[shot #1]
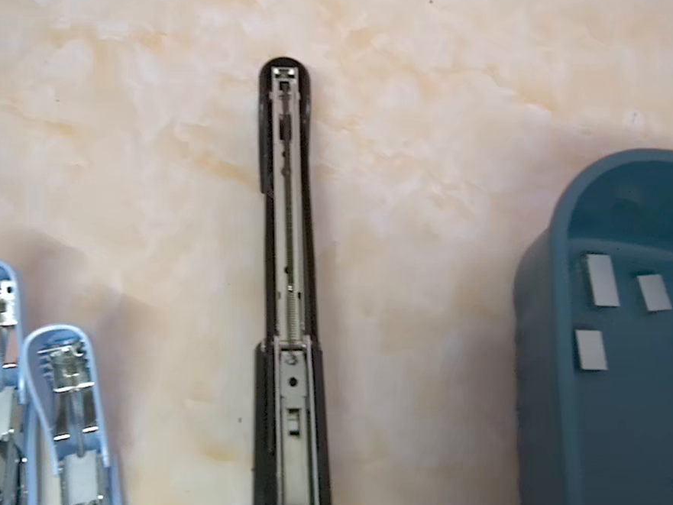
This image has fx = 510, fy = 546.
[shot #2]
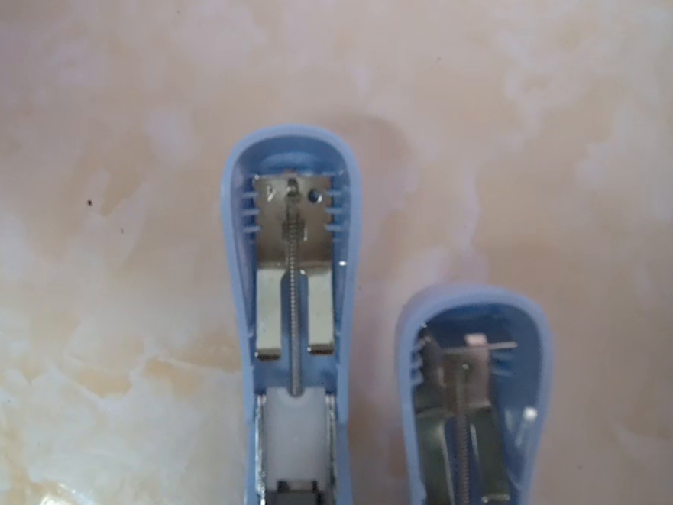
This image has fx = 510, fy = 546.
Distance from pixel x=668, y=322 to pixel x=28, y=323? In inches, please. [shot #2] 6
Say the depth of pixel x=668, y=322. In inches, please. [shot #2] 5
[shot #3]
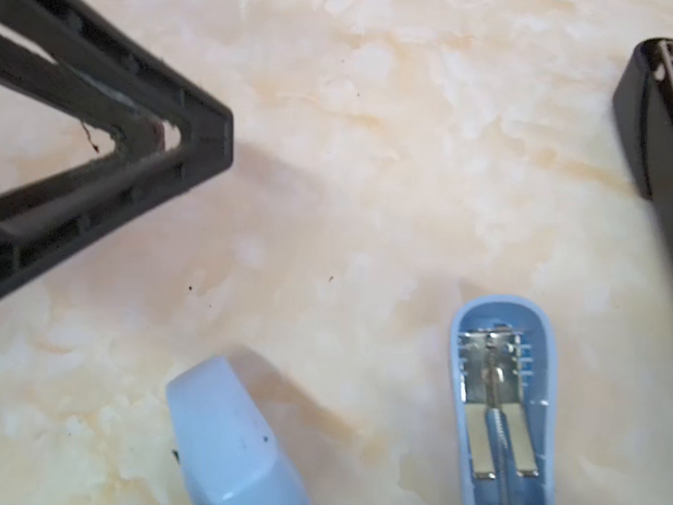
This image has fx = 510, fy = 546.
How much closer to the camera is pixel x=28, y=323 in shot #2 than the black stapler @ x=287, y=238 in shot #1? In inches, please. 4
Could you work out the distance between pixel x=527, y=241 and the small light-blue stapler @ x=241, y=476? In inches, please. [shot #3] 6
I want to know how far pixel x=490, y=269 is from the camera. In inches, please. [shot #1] 11
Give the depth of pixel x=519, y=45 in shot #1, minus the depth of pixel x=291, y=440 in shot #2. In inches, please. 9
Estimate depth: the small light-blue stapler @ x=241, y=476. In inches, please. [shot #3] 4
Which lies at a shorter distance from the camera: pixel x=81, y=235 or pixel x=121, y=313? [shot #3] pixel x=81, y=235
